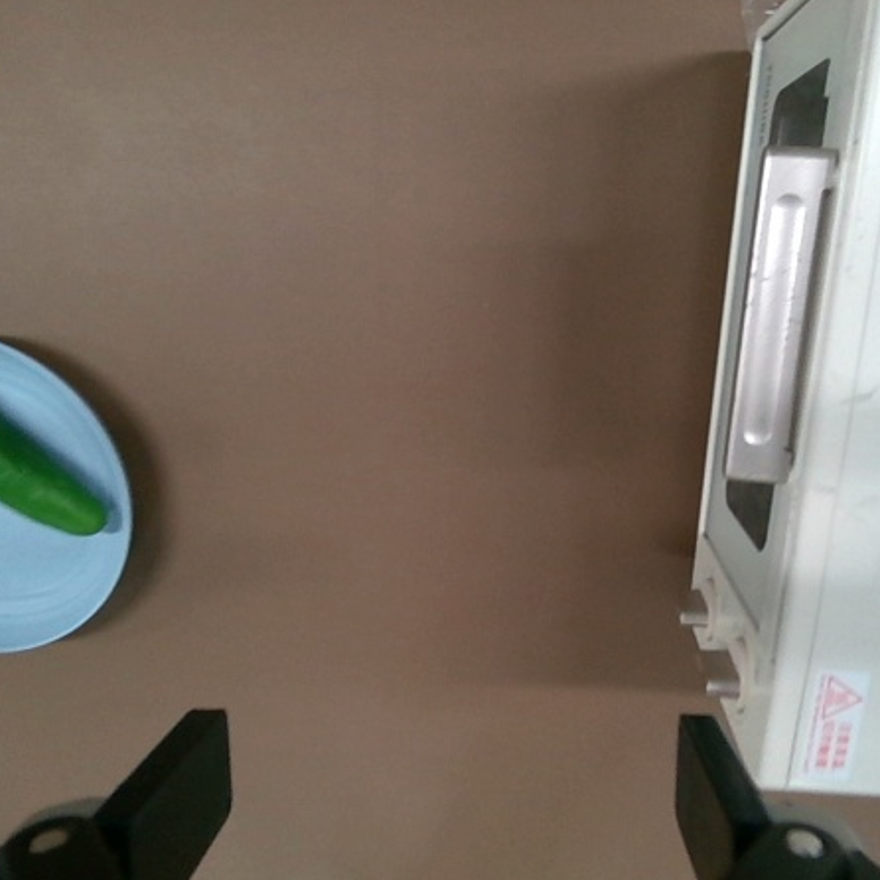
Give the distance from the end effector fingertips to the handle at column 794, row 174. I need it in cm.
Answer: ~23.7 centimeters.
